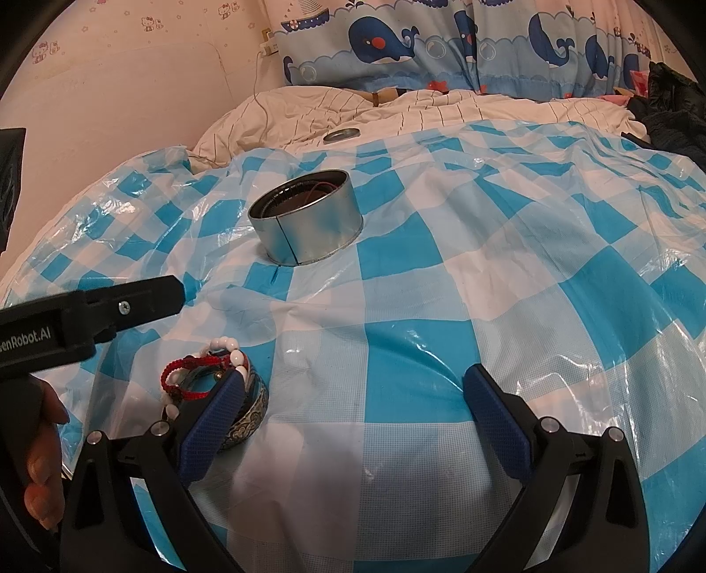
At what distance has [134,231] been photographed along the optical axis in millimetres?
339

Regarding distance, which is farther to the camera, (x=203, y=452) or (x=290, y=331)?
(x=290, y=331)

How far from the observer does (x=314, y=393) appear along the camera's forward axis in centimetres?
11.3

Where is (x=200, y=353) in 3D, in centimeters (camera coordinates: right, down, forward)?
(-9.8, 3.7, 15.1)

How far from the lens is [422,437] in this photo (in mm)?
88

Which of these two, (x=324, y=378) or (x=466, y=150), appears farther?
(x=466, y=150)

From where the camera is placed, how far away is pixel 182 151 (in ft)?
1.557

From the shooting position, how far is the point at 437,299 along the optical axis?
0.143 meters

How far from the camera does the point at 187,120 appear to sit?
0.776 metres

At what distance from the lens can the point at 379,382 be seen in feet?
0.354

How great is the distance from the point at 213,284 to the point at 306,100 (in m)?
0.977

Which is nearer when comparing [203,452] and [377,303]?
[203,452]

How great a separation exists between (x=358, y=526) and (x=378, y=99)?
111.2 cm

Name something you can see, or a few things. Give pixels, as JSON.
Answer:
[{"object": "whale-print curtain", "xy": [441, 39]}]

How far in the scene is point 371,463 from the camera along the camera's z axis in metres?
0.086

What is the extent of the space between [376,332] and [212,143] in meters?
0.817

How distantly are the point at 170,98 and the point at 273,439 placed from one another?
1.220 meters

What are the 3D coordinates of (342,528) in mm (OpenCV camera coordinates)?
(-4, 82, 70)
